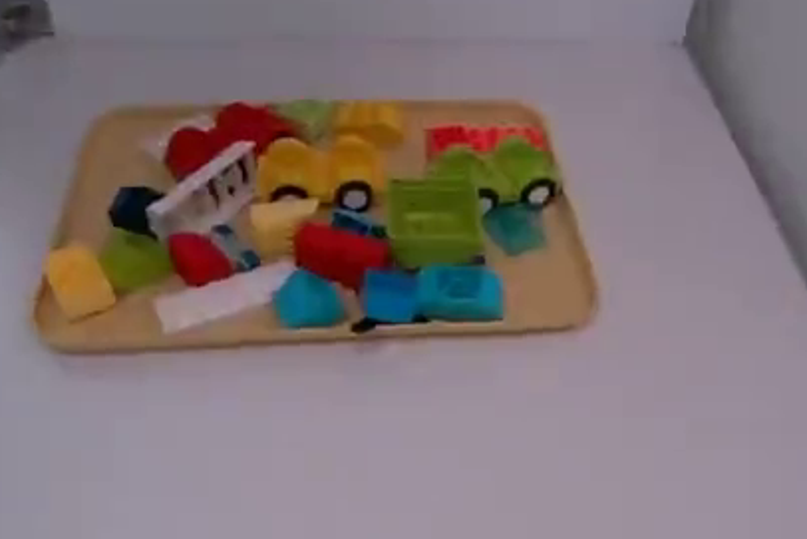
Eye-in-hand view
Does the width of the bright blue block near <390, 303> fall short of 0.9 inches? no
Is the gripper opening of 0.9 inches wide enough to fit around the red block near <336, 255>? no
Considering the location of the red block near <336, 255>, what displacement along the camera's left/right, up/down and forward/back would the bright blue block near <390, 303> need to reach it? left 1.5 inches; up 1.3 inches; forward 0.8 inches
